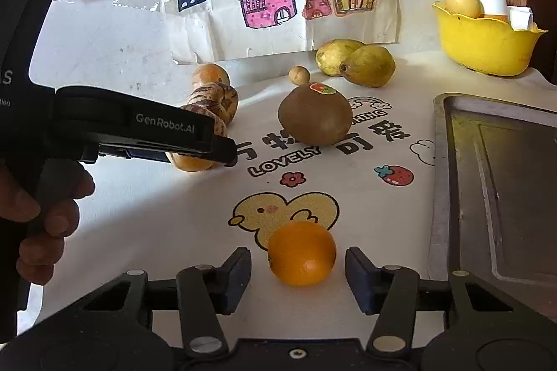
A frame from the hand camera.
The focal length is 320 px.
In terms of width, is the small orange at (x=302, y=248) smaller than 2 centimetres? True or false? False
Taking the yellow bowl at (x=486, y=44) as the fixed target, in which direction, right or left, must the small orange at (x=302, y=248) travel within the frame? Right
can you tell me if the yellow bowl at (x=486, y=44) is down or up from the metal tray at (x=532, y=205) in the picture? Up
